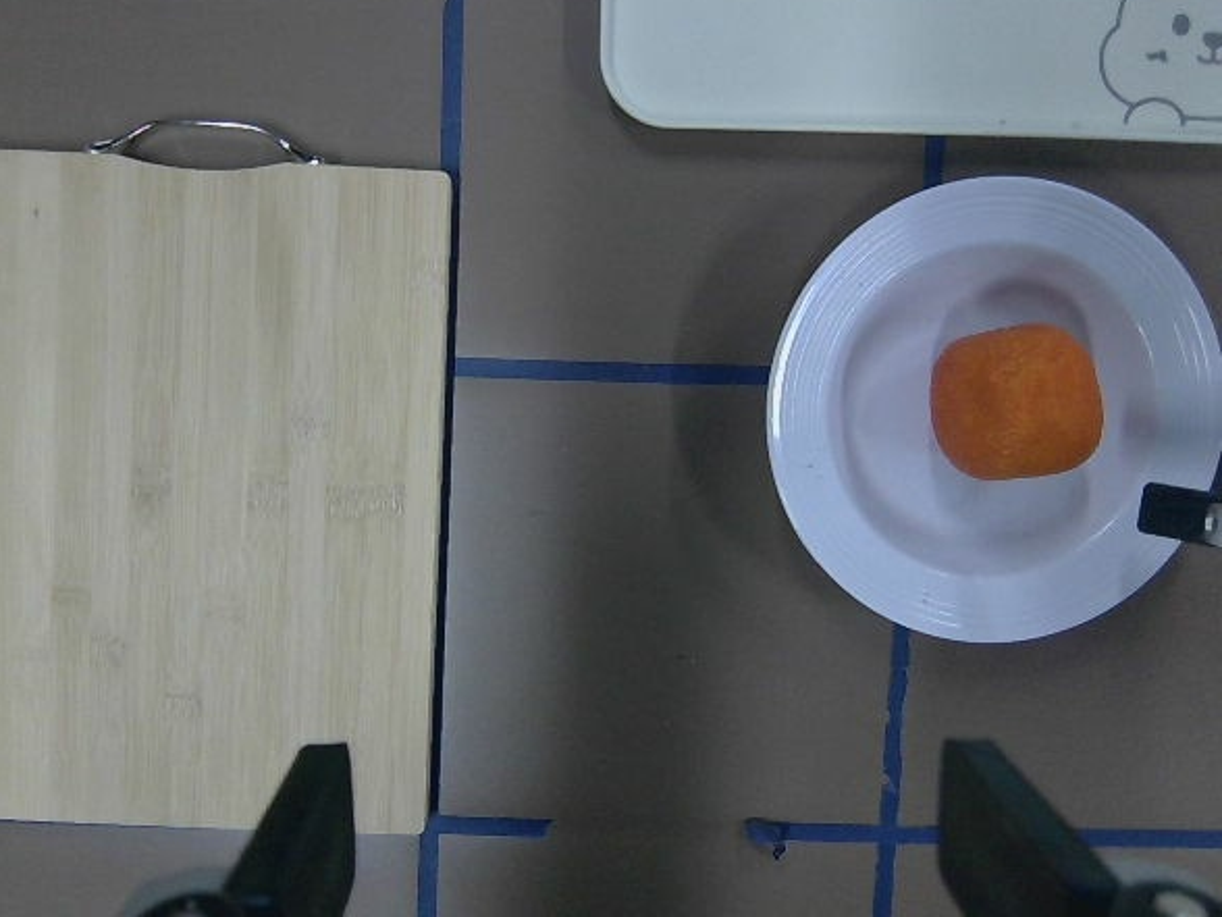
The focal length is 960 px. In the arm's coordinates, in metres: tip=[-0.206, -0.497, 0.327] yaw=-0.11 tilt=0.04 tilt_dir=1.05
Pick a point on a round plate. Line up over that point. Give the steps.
Round plate: pixel (961, 558)
Where the gripper would land: (578, 489)
Error right in the picture ≈ 0.189 m
Error up in the picture ≈ -0.034 m
Picture right, in the arm's axes = (cos(yaw), sin(yaw)) = (cos(-0.11), sin(-0.11)) = (0.994, -0.110)
Picture up, in the arm's axes = (-sin(yaw), cos(yaw)) = (0.110, 0.994)
Move = error right * picture right + error up * picture up = 0.189 * (0.994, -0.110) + (-0.034) * (0.110, 0.994) = (0.184, -0.055) m
Goal = tip + move = (-0.206, -0.497) + (0.184, -0.055) = (-0.022, -0.552) m
Length of the move = sqrt(0.184^2 + (-0.055)^2) = 0.192 m
Lined up to begin with (within 0.02 m)? 0.192 >= 0.02, so no
